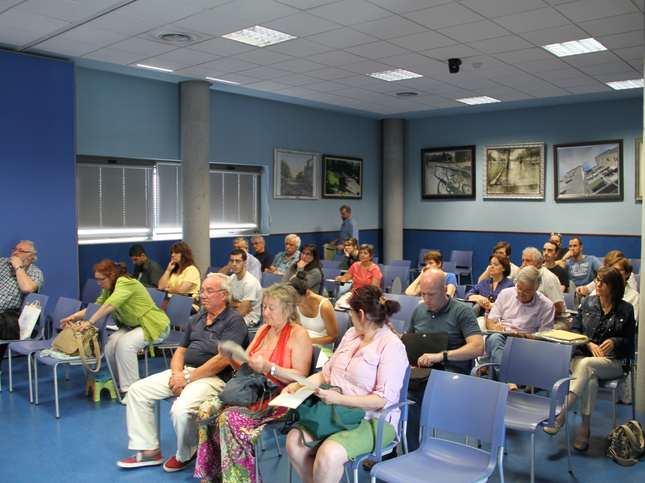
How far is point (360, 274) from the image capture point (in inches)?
255

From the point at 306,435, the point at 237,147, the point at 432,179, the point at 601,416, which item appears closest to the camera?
the point at 306,435

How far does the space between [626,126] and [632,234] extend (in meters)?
1.95

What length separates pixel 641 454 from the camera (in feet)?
11.7

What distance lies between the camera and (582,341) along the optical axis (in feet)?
12.3

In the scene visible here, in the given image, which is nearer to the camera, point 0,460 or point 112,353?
point 0,460

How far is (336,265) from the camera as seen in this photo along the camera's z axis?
844cm

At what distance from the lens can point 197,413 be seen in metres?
3.38

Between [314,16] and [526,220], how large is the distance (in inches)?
282

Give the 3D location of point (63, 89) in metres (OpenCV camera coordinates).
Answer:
(-3.21, -1.89, 6.63)

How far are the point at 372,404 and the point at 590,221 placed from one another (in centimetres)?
869

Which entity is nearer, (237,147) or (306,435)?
(306,435)

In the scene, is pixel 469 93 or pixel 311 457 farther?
pixel 469 93

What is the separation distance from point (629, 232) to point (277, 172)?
6528mm

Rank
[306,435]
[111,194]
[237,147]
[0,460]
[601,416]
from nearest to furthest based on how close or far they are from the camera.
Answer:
[306,435] < [0,460] < [601,416] < [111,194] < [237,147]

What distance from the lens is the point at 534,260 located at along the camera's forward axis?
5.38m

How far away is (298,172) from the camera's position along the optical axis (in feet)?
34.4

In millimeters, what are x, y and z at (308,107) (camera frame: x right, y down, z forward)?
(-278, -2684, 10652)

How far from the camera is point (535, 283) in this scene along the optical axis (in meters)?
4.33

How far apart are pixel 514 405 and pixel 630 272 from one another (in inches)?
100

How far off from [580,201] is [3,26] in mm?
9446

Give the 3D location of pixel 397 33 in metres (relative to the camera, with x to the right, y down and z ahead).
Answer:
(0.80, -2.22, 5.63)

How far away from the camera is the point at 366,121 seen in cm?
1193
